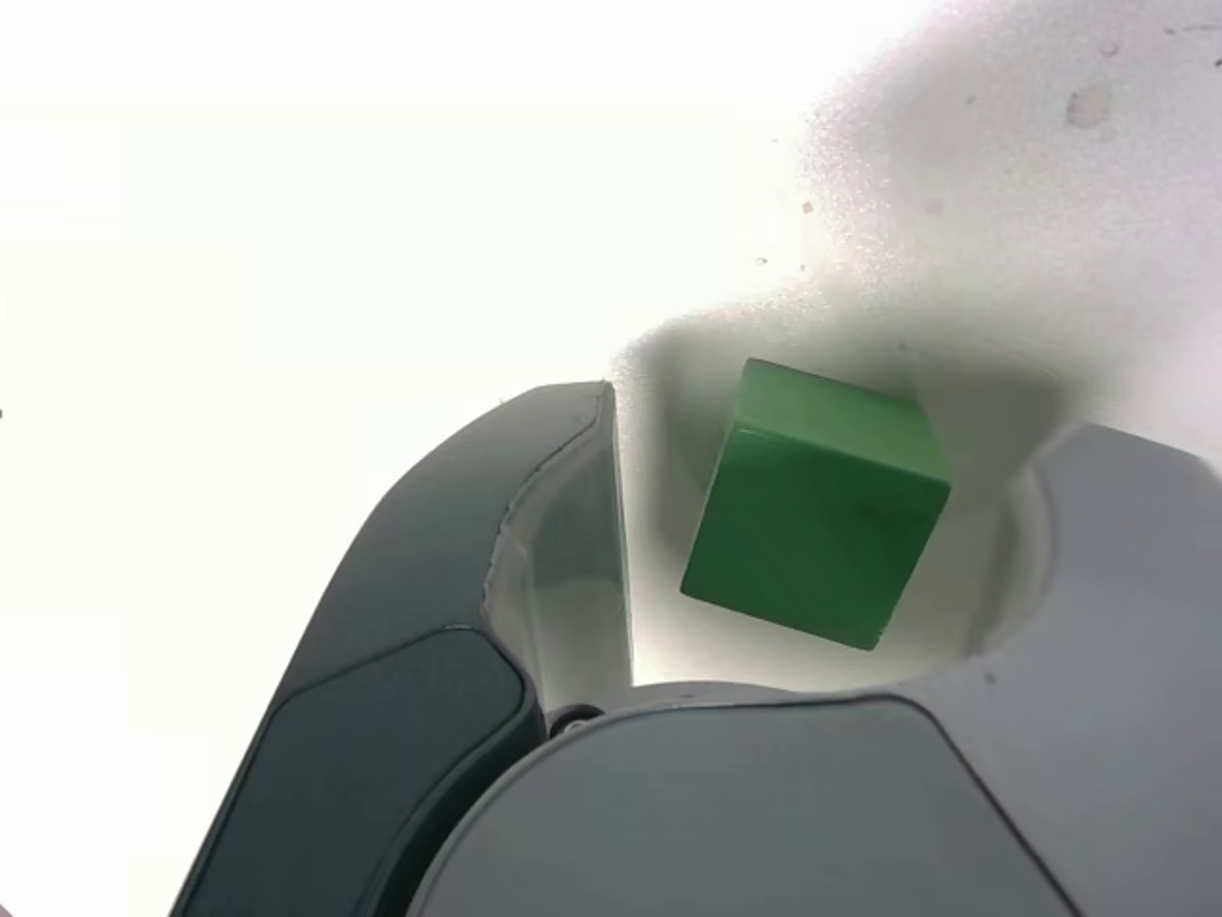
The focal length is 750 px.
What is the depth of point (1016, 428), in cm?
16.0
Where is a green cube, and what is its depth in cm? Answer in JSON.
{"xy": [829, 488], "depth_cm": 13.4}
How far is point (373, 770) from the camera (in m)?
0.064
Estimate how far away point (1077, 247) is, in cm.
14.3
